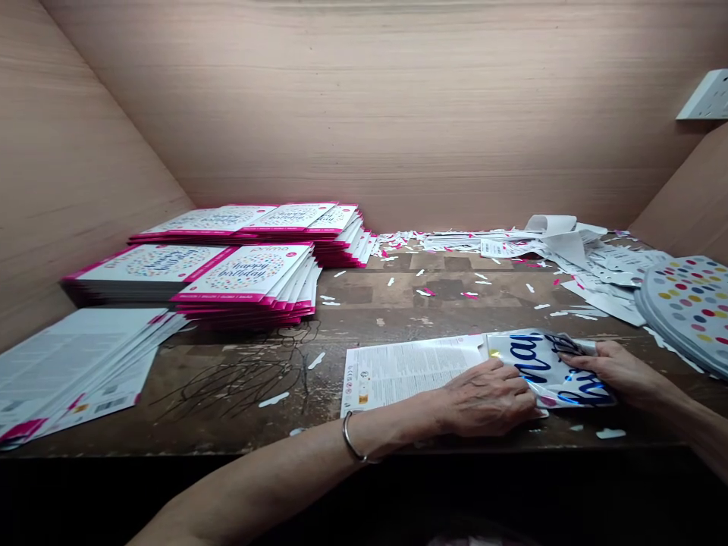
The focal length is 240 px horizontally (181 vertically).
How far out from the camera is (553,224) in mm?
494

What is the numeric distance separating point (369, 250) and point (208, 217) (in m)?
0.347

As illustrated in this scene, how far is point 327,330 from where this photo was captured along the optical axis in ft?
1.310

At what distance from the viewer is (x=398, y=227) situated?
67.3cm

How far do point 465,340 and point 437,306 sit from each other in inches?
3.81

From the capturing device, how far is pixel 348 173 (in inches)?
22.64

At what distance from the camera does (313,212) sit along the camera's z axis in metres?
0.558

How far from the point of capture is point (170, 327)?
1.509 ft

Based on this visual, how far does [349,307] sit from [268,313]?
12.3cm

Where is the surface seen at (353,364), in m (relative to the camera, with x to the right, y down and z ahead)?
(-0.011, 0.164, 0.331)

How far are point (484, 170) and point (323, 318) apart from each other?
541 millimetres

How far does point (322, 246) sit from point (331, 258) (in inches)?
1.54

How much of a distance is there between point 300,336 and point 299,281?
124 millimetres

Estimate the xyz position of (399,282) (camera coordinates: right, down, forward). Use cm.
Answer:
(7.3, 2.6, 48.2)

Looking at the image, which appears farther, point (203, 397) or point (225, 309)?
point (225, 309)

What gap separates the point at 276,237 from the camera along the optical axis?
509 mm

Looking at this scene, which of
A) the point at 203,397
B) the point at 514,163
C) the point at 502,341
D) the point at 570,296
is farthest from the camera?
the point at 514,163

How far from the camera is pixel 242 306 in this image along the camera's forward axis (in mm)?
386

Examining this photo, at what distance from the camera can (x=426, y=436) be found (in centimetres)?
22.1

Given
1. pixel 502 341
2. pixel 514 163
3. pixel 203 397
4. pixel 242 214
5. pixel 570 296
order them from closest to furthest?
1. pixel 502 341
2. pixel 203 397
3. pixel 570 296
4. pixel 514 163
5. pixel 242 214

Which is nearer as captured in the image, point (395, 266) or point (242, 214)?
point (395, 266)

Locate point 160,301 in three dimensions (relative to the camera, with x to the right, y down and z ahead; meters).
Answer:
(-0.287, 0.055, 0.419)

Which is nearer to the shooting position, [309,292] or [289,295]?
[289,295]
